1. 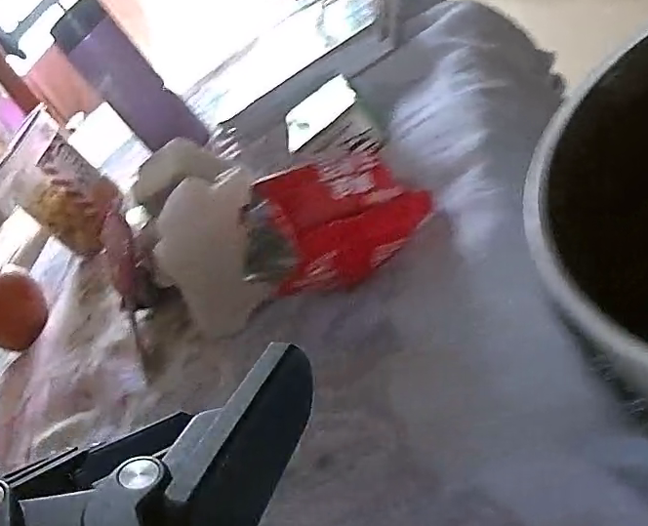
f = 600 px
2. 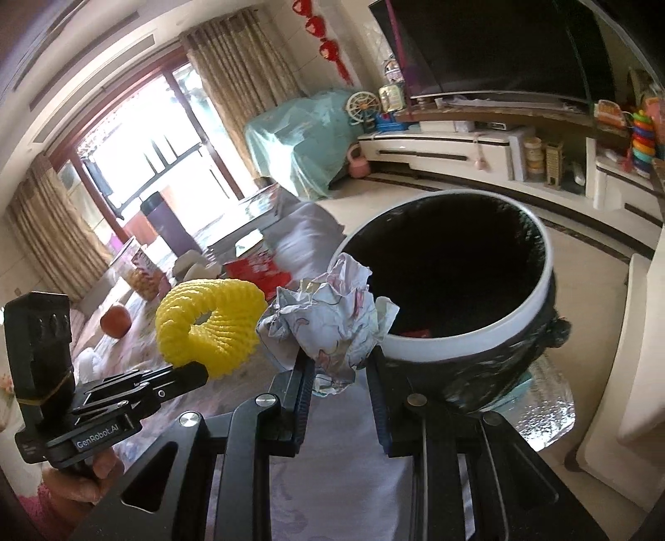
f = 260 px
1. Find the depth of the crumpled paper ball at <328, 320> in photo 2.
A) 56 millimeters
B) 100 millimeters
B
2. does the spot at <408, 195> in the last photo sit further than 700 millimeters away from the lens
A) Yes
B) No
A
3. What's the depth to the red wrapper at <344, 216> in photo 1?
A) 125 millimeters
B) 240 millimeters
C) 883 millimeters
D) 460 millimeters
B
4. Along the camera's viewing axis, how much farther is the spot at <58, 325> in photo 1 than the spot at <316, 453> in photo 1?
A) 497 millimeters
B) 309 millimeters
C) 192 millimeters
B
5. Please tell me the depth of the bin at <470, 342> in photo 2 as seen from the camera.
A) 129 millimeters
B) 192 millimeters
A
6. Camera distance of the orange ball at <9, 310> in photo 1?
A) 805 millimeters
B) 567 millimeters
B
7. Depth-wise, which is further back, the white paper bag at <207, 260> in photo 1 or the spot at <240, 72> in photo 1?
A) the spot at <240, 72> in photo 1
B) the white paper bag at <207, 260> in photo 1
A
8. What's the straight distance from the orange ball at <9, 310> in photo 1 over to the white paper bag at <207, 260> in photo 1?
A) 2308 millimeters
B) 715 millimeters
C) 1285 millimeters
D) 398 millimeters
D
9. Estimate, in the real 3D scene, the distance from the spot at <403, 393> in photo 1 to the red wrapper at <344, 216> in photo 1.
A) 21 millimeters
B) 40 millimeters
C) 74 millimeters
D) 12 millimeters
C
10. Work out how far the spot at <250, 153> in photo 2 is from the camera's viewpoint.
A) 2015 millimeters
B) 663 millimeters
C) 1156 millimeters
A
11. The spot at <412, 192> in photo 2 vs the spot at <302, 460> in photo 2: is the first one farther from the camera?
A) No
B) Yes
B
